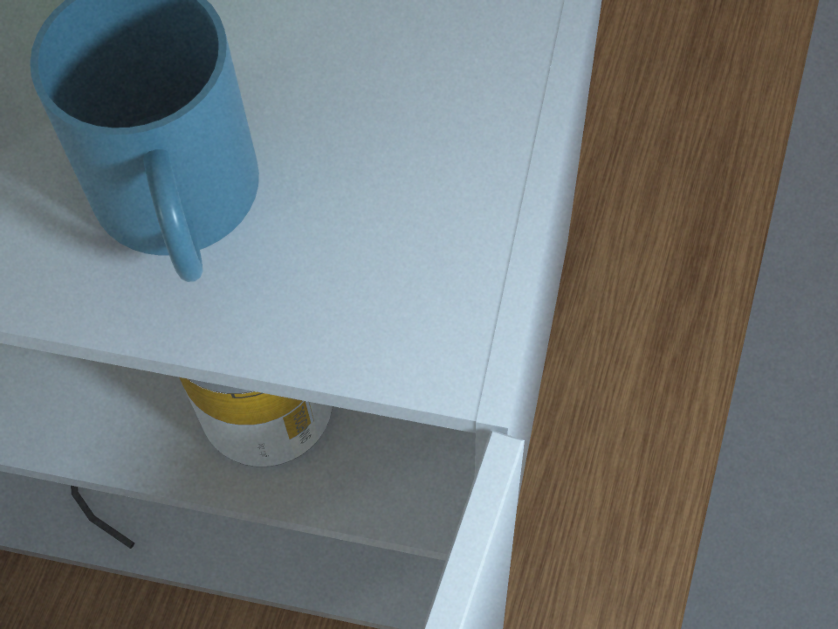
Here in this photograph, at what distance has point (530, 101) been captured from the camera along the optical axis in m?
0.61

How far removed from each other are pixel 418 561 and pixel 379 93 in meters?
0.40

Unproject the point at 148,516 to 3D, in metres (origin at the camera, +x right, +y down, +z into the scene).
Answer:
(-0.186, 0.139, 0.935)

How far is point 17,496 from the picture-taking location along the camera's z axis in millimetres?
945

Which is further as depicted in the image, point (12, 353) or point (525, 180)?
point (12, 353)

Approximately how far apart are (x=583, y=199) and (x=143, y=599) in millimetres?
443

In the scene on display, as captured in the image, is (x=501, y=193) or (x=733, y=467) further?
(x=733, y=467)

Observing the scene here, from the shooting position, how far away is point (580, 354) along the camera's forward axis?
99.5 cm

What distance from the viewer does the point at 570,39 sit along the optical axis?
2.047 ft

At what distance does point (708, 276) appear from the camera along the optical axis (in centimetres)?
102.0

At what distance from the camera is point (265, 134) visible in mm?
606

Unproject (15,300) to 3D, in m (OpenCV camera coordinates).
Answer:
(-0.170, -0.006, 0.572)

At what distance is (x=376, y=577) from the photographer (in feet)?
2.99

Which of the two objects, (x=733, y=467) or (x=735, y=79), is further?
(x=733, y=467)

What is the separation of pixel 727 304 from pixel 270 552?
15.02 inches

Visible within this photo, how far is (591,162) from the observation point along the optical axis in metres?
1.07

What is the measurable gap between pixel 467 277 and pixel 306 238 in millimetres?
71

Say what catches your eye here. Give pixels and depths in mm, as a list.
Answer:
- mug [143, 86]: 588 mm
